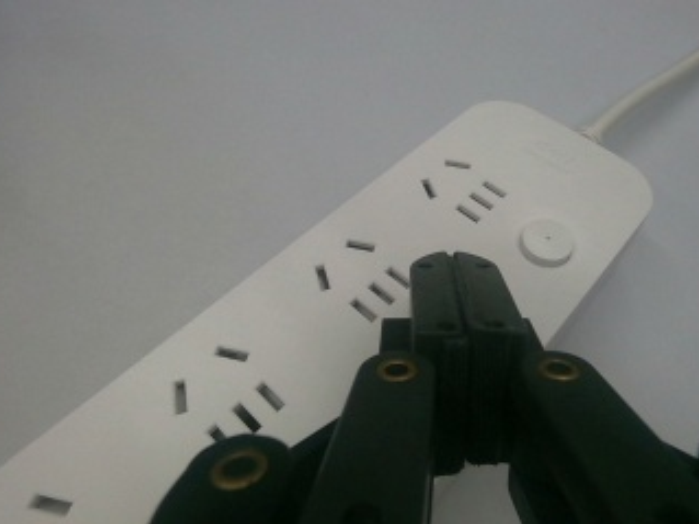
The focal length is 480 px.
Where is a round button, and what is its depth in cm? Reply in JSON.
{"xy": [544, 244], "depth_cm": 12.9}
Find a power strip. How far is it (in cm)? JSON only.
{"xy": [509, 191], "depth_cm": 14.2}
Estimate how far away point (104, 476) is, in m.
0.095
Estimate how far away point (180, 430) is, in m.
0.101
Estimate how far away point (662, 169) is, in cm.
19.3
